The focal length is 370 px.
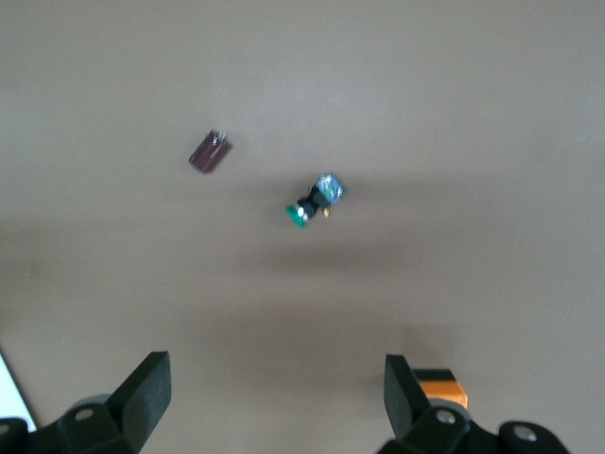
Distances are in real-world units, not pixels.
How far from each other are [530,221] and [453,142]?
15.7 cm

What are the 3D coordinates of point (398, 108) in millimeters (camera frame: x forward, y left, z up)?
(467, -120, 154)

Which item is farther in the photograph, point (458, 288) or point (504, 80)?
point (458, 288)

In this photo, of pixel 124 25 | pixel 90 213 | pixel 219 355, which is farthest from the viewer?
pixel 219 355

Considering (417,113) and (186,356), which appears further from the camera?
(186,356)

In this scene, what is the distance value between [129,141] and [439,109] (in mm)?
408

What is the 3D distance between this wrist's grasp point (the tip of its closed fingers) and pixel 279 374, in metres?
0.43

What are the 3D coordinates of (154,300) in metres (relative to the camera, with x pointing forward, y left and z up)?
(0.540, 0.223, -0.106)

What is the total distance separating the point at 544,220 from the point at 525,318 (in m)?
0.15

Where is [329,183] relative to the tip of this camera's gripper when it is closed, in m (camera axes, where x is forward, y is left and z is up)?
(0.305, -0.042, 0.118)

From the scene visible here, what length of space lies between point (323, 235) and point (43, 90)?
417 millimetres

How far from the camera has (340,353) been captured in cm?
55.2

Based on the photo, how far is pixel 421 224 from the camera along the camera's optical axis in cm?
50.2

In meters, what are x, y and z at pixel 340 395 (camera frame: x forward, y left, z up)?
(0.570, -0.056, -0.262)

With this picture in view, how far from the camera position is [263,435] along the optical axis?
59.2 centimetres

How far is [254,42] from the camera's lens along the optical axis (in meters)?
0.45

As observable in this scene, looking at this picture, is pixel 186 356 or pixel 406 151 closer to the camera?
pixel 406 151

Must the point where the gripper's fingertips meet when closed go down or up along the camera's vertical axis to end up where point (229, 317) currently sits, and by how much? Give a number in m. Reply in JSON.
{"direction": "down", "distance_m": 0.072}

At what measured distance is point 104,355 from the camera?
565 mm

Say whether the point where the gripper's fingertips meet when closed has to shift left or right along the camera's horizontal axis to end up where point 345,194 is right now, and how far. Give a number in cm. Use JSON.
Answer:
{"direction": "right", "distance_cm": 6.6}

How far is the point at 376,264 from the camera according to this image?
51.8 cm

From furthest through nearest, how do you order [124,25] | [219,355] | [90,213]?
[219,355] → [90,213] → [124,25]

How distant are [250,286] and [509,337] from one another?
1.276ft

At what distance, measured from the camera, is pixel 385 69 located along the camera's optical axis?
45.7 cm

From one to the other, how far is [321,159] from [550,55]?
12.17 inches

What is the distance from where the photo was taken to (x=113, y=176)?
0.50 meters

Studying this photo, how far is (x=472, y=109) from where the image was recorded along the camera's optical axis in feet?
1.53
